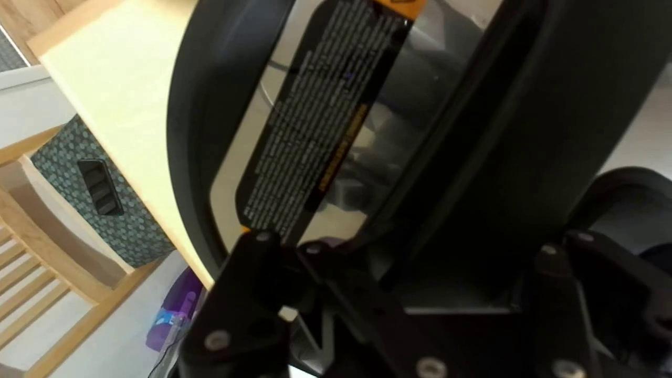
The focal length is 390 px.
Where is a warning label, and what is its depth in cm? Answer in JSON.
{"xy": [358, 29], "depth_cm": 14.9}
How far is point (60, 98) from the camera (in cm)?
124.9
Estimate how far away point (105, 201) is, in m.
0.955
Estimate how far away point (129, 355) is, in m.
1.212
